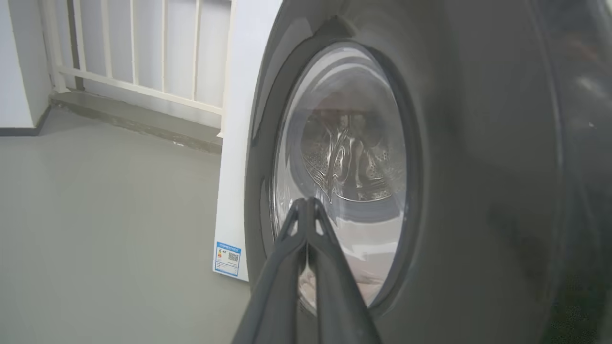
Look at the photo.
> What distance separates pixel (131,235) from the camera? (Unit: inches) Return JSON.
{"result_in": 27.0}
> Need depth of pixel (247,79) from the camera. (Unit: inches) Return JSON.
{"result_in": 16.5}
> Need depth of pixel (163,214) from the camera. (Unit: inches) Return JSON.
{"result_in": 31.2}
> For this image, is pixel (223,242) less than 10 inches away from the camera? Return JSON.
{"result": false}
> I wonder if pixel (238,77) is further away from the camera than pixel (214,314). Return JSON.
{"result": false}
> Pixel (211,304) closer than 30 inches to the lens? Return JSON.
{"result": true}
